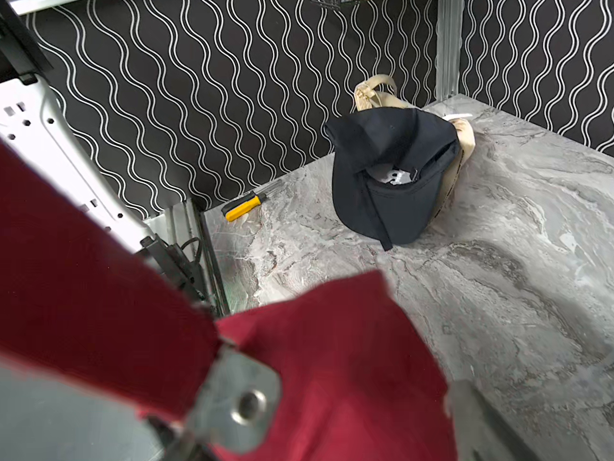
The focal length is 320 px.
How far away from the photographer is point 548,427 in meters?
0.304

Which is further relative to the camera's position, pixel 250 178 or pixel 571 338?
pixel 250 178

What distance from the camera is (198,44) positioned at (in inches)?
23.91

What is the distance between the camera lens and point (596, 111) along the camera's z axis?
52.5 cm

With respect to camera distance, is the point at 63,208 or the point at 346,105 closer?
the point at 63,208

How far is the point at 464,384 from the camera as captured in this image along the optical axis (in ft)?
0.285

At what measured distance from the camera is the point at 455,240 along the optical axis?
48.7 cm

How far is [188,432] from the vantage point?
7.9cm

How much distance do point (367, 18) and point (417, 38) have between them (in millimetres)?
156

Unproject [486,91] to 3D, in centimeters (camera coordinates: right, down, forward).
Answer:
(45.4, -32.9, 74.7)

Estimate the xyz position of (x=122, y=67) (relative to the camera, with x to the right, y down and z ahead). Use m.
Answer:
(-0.310, -0.261, 0.586)

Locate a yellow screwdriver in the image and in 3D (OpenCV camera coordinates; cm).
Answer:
(241, 205), at (-12.6, -4.9, 66.8)

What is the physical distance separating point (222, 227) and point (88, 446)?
1.141 ft

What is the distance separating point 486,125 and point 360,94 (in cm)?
33.0

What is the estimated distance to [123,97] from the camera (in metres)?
0.612

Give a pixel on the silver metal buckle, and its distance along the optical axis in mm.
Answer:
(237,403), 84 mm

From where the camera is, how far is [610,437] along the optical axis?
28.3cm

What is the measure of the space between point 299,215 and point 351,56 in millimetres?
381

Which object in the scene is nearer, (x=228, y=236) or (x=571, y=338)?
(x=571, y=338)
